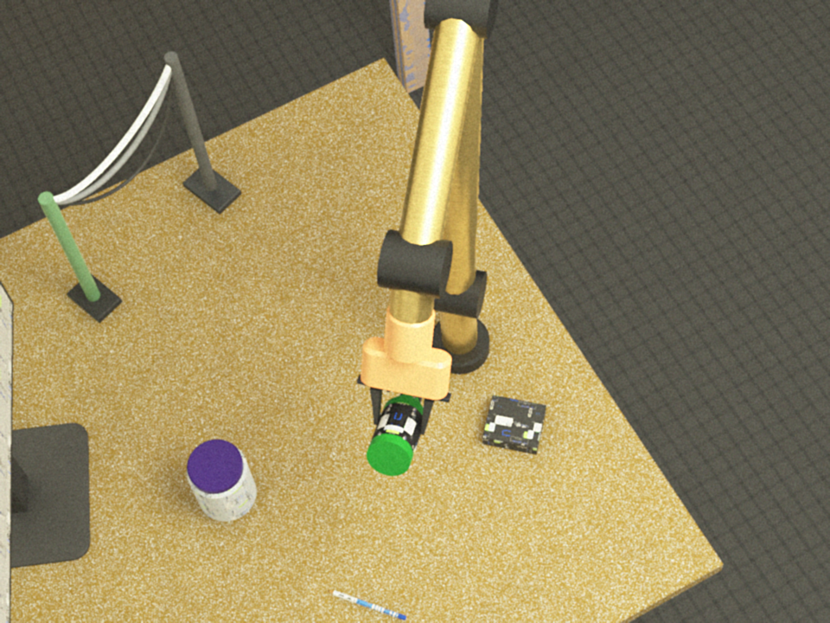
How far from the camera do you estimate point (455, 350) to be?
7.948ft

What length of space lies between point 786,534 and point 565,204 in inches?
35.02

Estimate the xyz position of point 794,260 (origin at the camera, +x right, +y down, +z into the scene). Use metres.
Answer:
(0.832, -0.113, 3.511)

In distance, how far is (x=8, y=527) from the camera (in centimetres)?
222.2

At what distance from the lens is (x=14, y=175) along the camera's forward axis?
12.230 feet

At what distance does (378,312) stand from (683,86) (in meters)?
1.499

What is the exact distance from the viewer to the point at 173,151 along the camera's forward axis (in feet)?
12.250

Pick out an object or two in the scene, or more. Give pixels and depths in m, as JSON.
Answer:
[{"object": "pencil", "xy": [368, 605], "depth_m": 2.288}, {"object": "bottle", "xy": [396, 435], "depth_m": 1.992}]

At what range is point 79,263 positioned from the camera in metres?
2.433

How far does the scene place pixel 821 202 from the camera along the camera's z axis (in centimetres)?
357.4

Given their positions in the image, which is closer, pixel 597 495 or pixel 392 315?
pixel 392 315

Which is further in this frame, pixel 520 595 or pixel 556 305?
pixel 556 305

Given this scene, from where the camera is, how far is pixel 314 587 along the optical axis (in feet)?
7.585

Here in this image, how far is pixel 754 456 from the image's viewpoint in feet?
10.836

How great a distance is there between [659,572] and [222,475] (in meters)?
0.640

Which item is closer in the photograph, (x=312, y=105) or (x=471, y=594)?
(x=471, y=594)

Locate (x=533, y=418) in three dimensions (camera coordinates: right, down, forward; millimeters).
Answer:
(176, 159, 2387)

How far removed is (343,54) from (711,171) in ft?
3.022
